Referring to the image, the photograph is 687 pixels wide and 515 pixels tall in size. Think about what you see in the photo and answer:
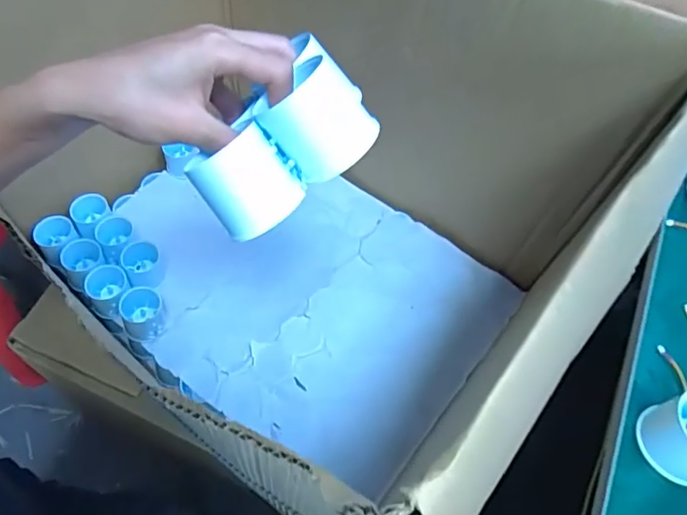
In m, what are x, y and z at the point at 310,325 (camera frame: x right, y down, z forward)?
(-0.048, 0.087, 0.697)

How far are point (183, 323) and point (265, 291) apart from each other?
0.118 m

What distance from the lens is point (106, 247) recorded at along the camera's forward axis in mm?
666

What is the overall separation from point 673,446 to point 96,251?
630 mm

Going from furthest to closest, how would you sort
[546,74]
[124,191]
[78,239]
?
1. [124,191]
2. [78,239]
3. [546,74]

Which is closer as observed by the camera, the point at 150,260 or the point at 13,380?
the point at 150,260

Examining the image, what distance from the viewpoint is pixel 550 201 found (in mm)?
625

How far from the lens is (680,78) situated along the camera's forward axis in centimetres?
45.2

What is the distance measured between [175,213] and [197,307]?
15.8cm

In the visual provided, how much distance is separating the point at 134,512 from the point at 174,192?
435 mm

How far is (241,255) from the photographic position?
0.745 meters

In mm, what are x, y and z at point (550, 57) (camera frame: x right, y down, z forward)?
(182, -182, 494)

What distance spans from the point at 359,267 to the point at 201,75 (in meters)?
0.480

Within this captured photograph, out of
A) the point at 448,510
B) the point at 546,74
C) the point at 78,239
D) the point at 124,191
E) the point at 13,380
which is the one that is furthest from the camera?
the point at 13,380

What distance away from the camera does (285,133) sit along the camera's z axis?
0.934 ft

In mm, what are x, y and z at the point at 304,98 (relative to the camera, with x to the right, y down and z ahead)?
(-22, -83, 268)

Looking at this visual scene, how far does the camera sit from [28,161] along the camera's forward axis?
0.316 metres

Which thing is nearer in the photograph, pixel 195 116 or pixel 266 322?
pixel 195 116

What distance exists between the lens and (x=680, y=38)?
1.409 feet

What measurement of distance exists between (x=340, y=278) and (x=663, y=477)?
0.407m

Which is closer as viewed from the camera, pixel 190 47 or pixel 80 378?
pixel 190 47

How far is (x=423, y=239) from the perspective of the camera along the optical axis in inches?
29.67

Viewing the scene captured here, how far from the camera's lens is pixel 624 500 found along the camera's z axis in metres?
0.414
